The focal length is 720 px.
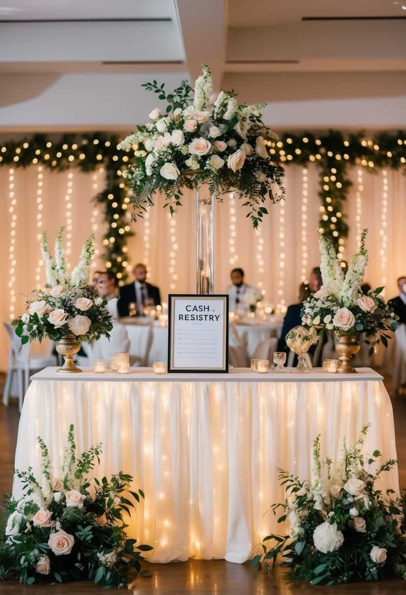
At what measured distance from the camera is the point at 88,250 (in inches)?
155

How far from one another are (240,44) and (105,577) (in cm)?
609

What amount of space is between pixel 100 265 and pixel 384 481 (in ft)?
24.0

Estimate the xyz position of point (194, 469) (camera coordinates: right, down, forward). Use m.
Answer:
(-0.05, 0.90, 3.78)

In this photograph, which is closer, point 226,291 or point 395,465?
point 395,465

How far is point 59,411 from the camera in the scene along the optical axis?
3.80 metres

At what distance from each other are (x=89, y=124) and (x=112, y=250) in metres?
2.03

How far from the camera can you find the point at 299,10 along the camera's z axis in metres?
7.33

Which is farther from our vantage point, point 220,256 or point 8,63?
point 220,256

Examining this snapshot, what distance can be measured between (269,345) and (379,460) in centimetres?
343

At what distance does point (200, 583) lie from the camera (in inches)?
138

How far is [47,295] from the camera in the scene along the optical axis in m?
3.92

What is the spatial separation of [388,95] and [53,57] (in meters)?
4.10

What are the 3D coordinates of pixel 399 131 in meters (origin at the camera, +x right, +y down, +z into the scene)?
(2.83, -2.39, 10.34)

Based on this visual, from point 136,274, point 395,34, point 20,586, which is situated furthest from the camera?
point 136,274

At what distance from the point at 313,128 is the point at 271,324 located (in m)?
3.38

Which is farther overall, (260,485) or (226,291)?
(226,291)

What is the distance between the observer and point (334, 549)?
11.5 feet

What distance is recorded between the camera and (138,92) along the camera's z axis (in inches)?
349

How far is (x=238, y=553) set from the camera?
3.76m

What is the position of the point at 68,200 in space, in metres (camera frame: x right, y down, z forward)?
(-1.99, -1.43, 10.62)

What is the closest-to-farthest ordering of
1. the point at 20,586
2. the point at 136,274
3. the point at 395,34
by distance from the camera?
the point at 20,586
the point at 395,34
the point at 136,274

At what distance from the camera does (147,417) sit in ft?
12.5
